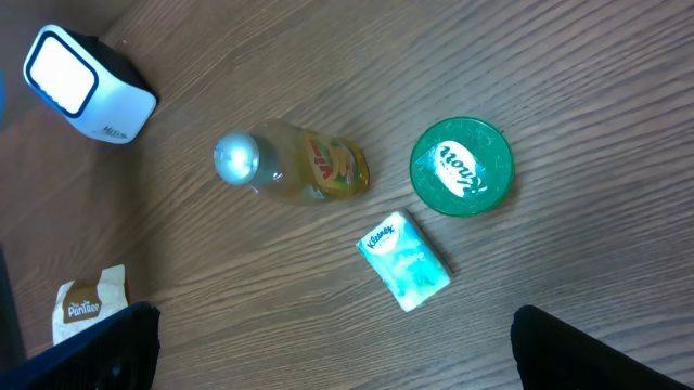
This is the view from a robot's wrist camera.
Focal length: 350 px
- After a horizontal flip (left swapped with right), which half of the image would the lid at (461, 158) be in, left or right?
- left
- Wiping the photo from its left edge toward its right edge, which gets reached sooner, the bottle at (301, 167) or the lid?
- the bottle
- For a loop over y counting up from 0 in top-left-origin pixel coordinates, which is reached first, the lid or the packet at (398, 252)?
- the lid
